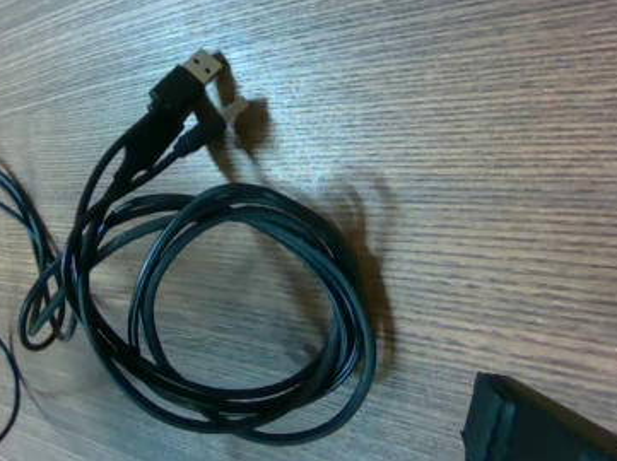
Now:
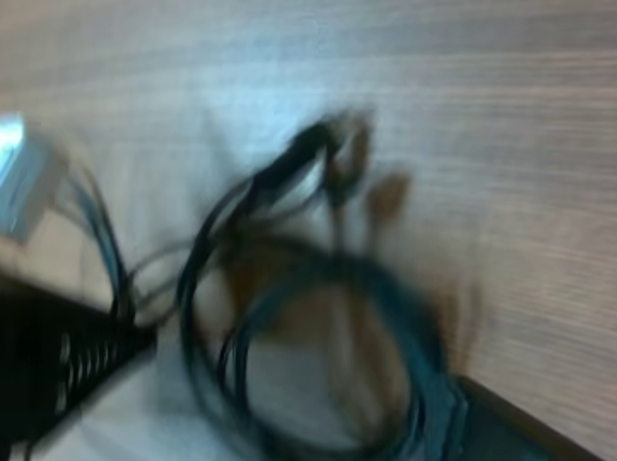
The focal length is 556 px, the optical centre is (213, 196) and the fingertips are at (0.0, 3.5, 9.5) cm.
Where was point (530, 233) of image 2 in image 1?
[401, 89]
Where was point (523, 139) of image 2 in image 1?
out of view
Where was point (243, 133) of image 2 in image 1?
[118, 63]
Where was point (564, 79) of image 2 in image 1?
out of view
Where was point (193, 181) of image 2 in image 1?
[85, 128]
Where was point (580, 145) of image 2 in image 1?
out of view
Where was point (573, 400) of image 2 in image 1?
[470, 248]
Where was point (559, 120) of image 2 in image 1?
out of view
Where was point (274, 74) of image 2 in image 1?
out of view
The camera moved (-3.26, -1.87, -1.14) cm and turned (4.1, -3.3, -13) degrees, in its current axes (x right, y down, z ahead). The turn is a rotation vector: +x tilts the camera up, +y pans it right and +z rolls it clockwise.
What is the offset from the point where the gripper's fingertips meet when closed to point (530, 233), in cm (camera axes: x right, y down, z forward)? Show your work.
Match in image 1: (401, 89)
Lens distortion: small
With the camera's turn undone = (401, 89) rotated by (-4.1, 3.3, 13) degrees = (451, 177)
Parallax in x = 451 - 530 = -79 px
Pixels from centre = 451 - 213 = 238 px
Depth = (focal length * move right - pixels from centre * move ahead) / parallax = (556 * (-3.26) - 238 * (-1.14)) / (-79) = (-1812.56 - (-271.32)) / (-79) = -1541.24 / (-79) = 19.5 cm
Right of the camera = (x - centre x) * depth / focal length = (530 - 213) * 19.5 / 556 = 11.1 cm
Down from the camera = (y - centre y) * depth / focal length = (233 - 196) * 19.5 / 556 = 1.3 cm
Offset = (right, down, depth) - fingertips = (11.1, 1.3, 19.5) - (0.0, 3.5, 9.5) = (11.1, -2.2, 10.0) cm
Would closing now pinch that exact spot? no
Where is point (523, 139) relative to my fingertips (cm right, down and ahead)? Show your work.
Match in image 1: out of view, so can't triangulate
Estimated depth ≈ 19.3 cm
Right of the camera = (x - centre x) * depth / focal length = (523 - 213) * 19.3 / 556 = 10.8 cm
Down from the camera = (y - centre y) * depth / focal length = (139 - 196) * 19.3 / 556 = -2.0 cm
Offset = (right, down, depth) - fingertips = (10.8, -2.0, 19.3) - (0.0, 3.5, 9.5) = (10.8, -5.5, 9.8) cm
Would closing now pinch that exact spot? no
